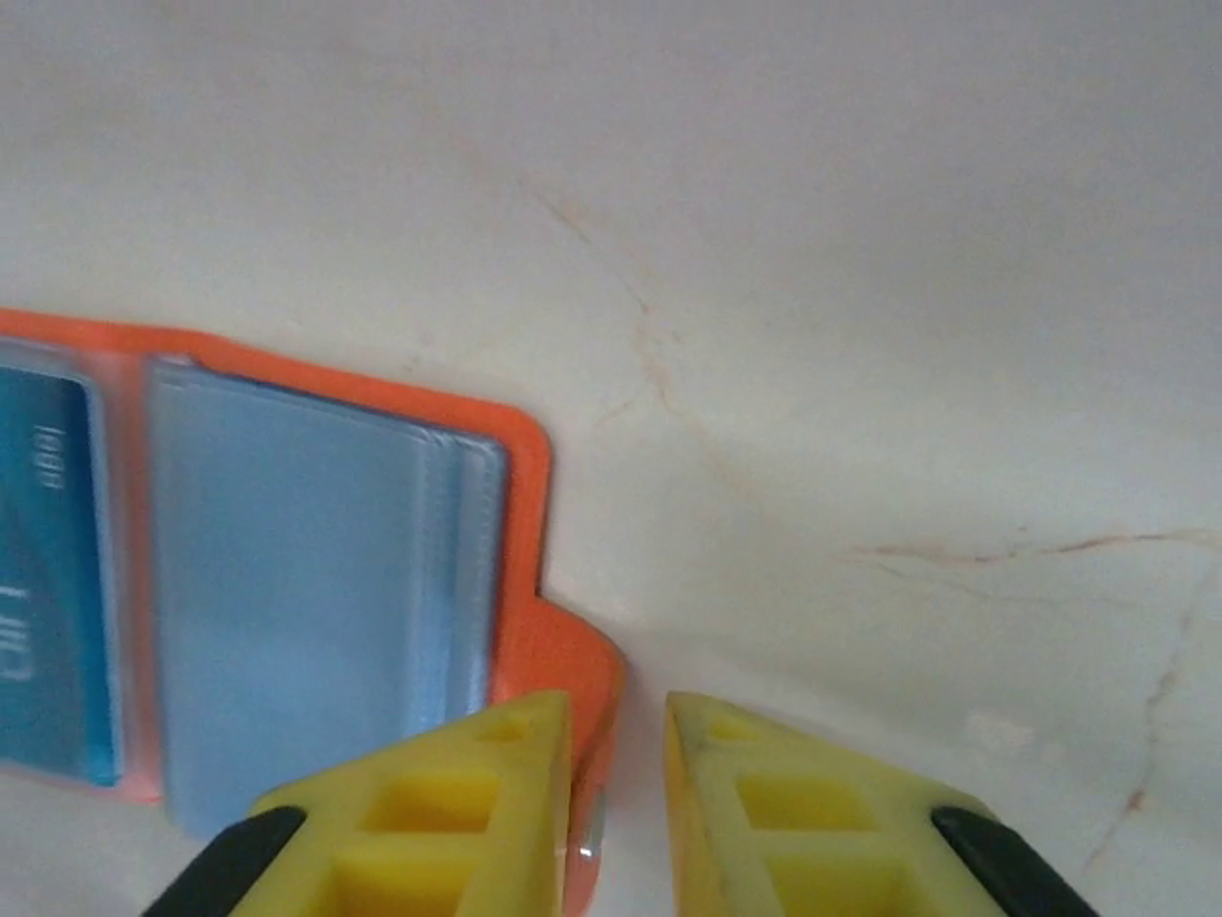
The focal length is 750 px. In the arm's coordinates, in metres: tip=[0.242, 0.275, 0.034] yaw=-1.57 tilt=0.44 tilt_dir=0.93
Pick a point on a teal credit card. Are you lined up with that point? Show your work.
Teal credit card: at (58, 711)
Going straight down, the gripper lands at: (668, 651)
Gap right in the image: about -0.123 m
Gap up in the image: about -0.030 m
Image right, in the arm's axes = (cos(yaw), sin(yaw)) = (cos(-1.57), sin(-1.57)) = (0.001, -1.000)
Image up, in the arm's axes = (-sin(yaw), cos(yaw)) = (1.000, 0.001)
Move = gap right * image right + gap up * image up = -0.123 * (0.001, -1.000) + (-0.030) * (1.000, 0.001) = (-0.030, 0.123) m
Target = tip + move = (0.242, 0.275) + (-0.030, 0.123) = (0.212, 0.398) m
Length of the move = sqrt((-0.030)^2 + 0.123^2) = 0.127 m
Lined up (within 0.02 m)? 0.127 >= 0.02, so no
